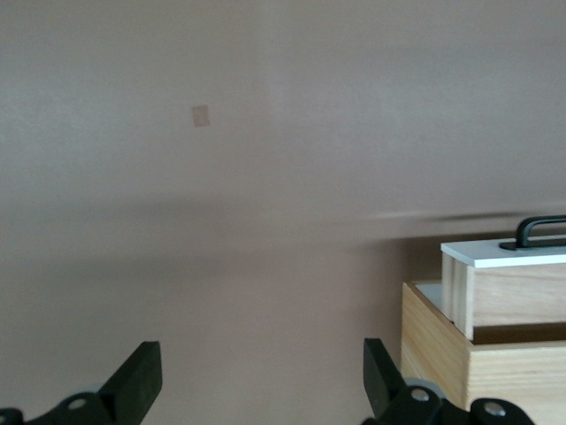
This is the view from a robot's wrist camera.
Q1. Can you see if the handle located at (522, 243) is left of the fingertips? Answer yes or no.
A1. No.

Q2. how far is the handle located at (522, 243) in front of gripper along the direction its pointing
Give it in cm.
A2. 22.8

